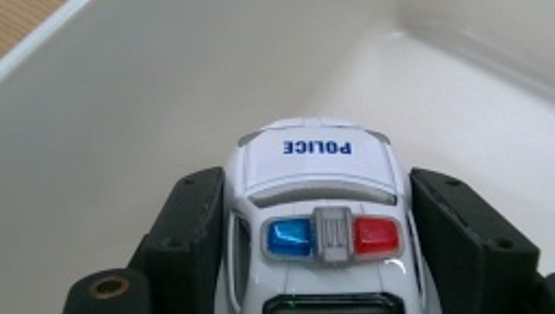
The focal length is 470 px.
### Let me know the depth of the long wall located at 14,137.
[A] 0.087m [B] 0.411m [C] 0.040m [D] 0.189m
A

### Which is farther out, the toy police car located at 321,267 or the point at 434,157?
[A] the point at 434,157 [B] the toy police car located at 321,267
A

### Which is closer to where the photo was taken from, the point at 343,152 or the point at 545,159?
[A] the point at 343,152 [B] the point at 545,159
A

### Which is nearest the camera out of the point at 148,122 and the point at 473,243?
[A] the point at 473,243 [B] the point at 148,122
A

### How far apart, point to point, are the point at 491,35 and the toy police car located at 321,267?
[A] 0.133m [B] 0.068m [C] 0.263m [D] 0.034m
A

